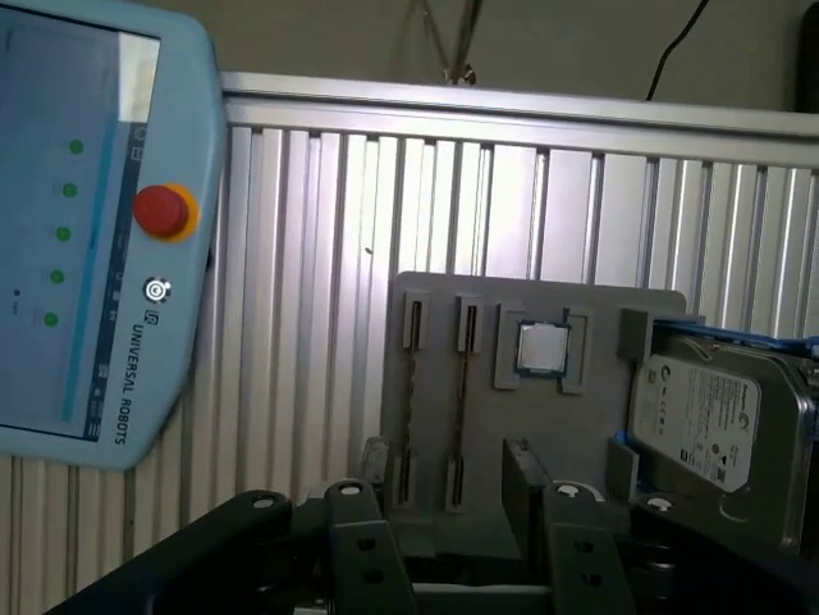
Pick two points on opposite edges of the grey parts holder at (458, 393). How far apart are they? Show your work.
True span: about 17.3 cm
Opposite edges: (382, 411), (625, 428)
Apparent span = sqrt((625 - 382)^2 + (428 - 411)^2) = 244 px
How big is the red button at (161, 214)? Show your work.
True span: about 2.9 cm
Opposite edges: (161, 186), (161, 236)
Apparent span = 236 - 186 = 50 px
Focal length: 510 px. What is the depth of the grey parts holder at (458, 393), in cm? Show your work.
Depth = focal length * true span / apparent span = 510 * 17.3 / 244 = 36.2 cm
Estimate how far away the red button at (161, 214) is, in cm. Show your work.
Depth = focal length * true span / apparent span = 510 * 2.9 / 50 = 29.6 cm
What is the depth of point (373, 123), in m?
0.35
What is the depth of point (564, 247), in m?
0.35
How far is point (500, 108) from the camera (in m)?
0.35
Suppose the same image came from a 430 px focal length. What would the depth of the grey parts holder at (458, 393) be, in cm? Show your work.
Depth = focal length * true span / apparent span = 430 * 17.3 / 244 = 30.5 cm
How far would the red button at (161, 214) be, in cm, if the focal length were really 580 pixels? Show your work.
Depth = focal length * true span / apparent span = 580 * 2.9 / 50 = 33.6 cm
